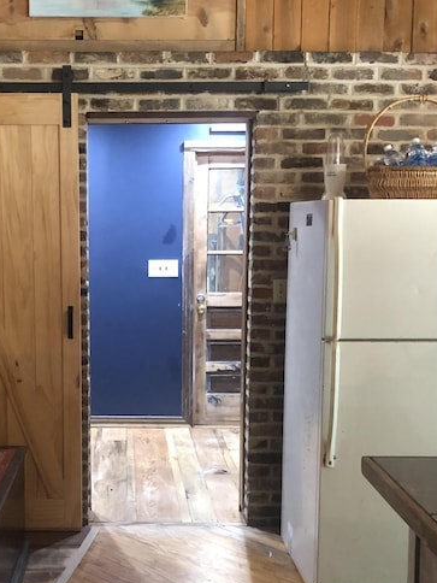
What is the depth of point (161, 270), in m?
5.422
